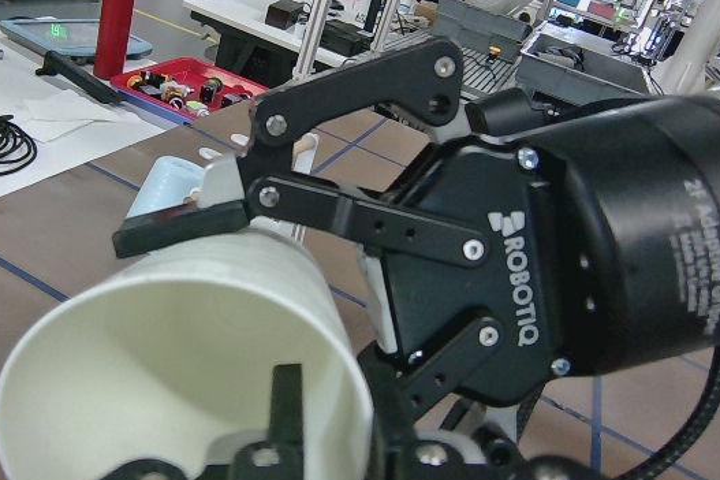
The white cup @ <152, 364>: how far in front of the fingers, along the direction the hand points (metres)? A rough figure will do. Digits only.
0.05
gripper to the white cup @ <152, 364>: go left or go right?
left
